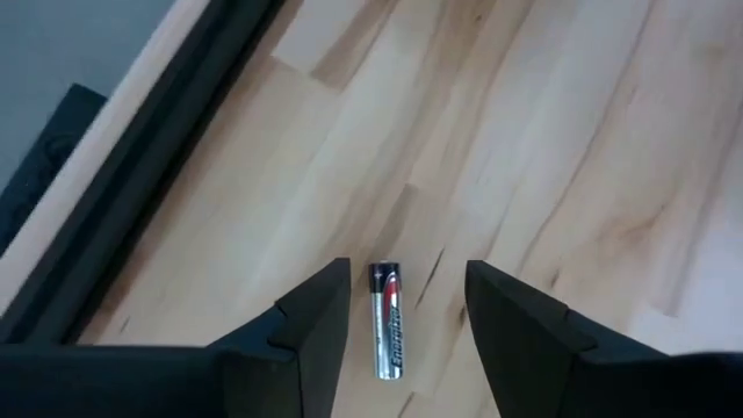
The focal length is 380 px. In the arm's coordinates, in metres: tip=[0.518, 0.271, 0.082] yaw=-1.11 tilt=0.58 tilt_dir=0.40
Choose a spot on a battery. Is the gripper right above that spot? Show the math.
Battery: pixel (386, 285)
Where the gripper would land: (394, 285)
Gap right in the picture ≈ -0.004 m
Gap up in the picture ≈ 0.001 m
Picture right, in the arm's axes = (cos(yaw), sin(yaw)) = (cos(-1.11), sin(-1.11)) = (0.445, -0.896)
Picture up, in the arm's axes = (-sin(yaw), cos(yaw)) = (0.896, 0.445)
Move = gap right * picture right + gap up * picture up = -0.004 * (0.445, -0.896) + 0.001 * (0.896, 0.445) = (-0.001, 0.004) m
Goal = tip + move = (0.518, 0.271) + (-0.001, 0.004) = (0.517, 0.275) m
Length of the move = sqrt((-0.001)^2 + 0.004^2) = 0.004 m
Lined up (within 0.02 m)? 0.004 < 0.02, so yes
